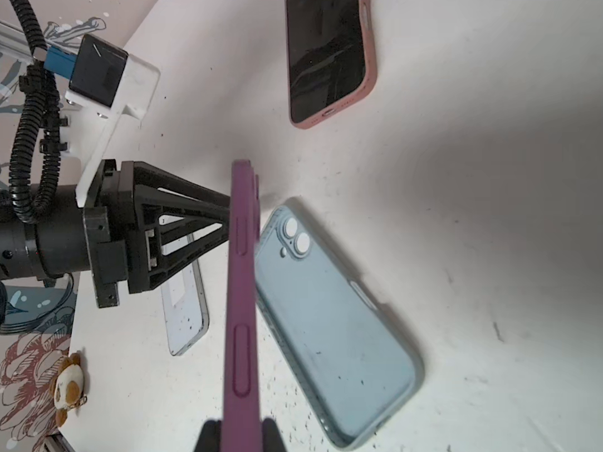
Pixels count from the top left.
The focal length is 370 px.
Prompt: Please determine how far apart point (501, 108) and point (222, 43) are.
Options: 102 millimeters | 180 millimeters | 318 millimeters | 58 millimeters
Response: 318 millimeters

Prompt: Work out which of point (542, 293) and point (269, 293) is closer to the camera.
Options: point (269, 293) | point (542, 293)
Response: point (542, 293)

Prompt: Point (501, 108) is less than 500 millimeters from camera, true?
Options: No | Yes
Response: Yes

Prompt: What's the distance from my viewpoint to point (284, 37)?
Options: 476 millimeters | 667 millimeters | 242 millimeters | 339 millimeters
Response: 339 millimeters

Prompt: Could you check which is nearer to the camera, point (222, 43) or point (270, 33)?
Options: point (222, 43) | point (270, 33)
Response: point (270, 33)

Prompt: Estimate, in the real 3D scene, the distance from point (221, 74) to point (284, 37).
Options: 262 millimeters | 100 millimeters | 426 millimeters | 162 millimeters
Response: 100 millimeters

